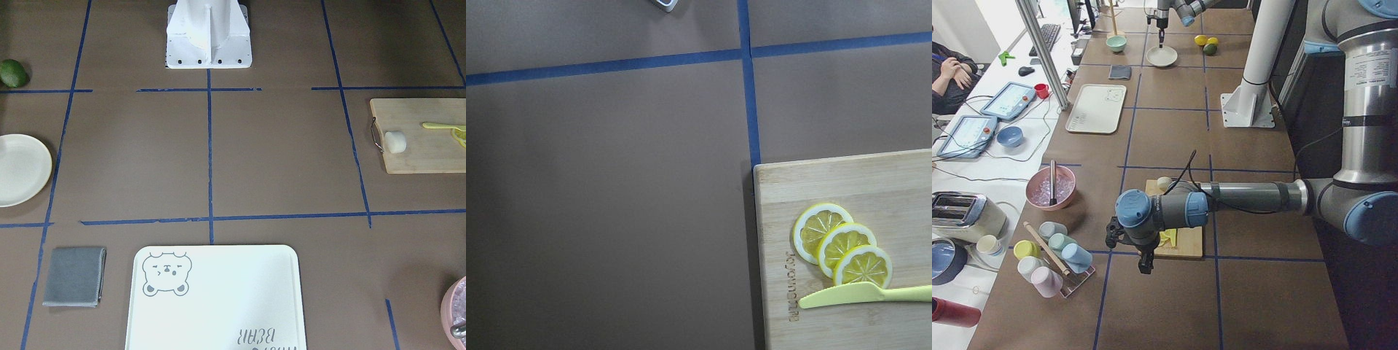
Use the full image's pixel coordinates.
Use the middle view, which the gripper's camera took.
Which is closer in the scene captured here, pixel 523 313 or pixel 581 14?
pixel 581 14

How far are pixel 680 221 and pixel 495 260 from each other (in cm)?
18.7

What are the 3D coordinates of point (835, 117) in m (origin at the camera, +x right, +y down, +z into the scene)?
(0.134, -0.058, 0.334)

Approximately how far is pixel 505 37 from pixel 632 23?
0.121 meters

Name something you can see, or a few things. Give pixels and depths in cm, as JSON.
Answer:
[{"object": "yellow knife", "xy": [859, 295], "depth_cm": 32.8}]

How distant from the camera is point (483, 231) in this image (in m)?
0.333

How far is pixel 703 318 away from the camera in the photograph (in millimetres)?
346

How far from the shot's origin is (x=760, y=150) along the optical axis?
0.334 m

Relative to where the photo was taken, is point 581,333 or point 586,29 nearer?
point 586,29

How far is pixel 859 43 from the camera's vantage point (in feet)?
1.077

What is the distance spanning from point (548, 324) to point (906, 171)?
0.385 metres

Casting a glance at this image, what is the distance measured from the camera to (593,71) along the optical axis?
324mm

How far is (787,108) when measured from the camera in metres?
0.332

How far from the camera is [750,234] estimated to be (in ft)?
1.118

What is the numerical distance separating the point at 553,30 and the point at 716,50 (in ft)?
0.510

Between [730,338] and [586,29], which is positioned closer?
[586,29]

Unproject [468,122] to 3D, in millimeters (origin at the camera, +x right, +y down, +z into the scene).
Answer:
(-221, -52, 324)

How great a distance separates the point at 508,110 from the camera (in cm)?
32.4
